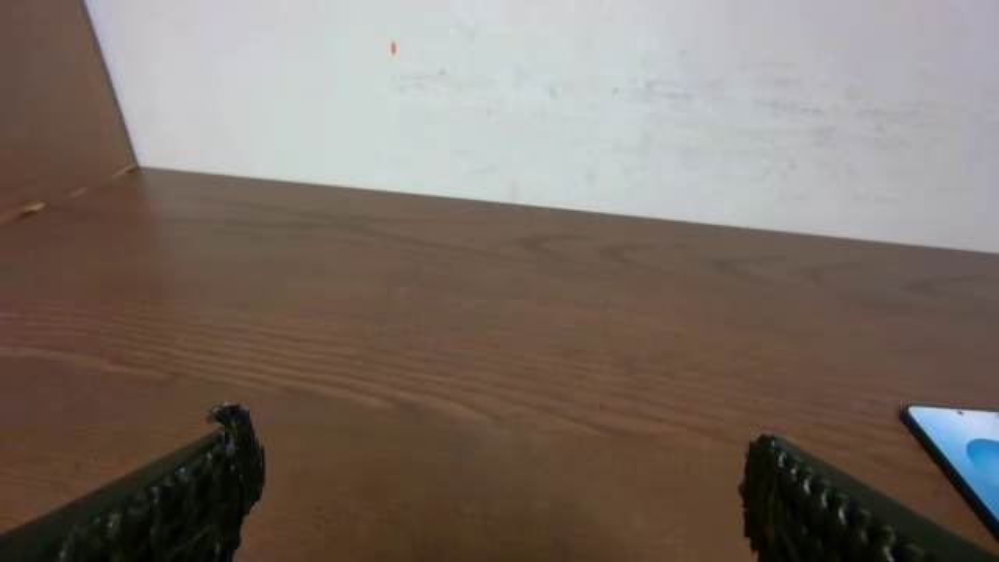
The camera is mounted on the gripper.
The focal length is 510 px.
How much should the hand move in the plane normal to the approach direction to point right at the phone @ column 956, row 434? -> Right 29.1cm, then down 15.8cm.
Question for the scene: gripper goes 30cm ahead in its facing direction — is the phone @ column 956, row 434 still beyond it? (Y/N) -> N.
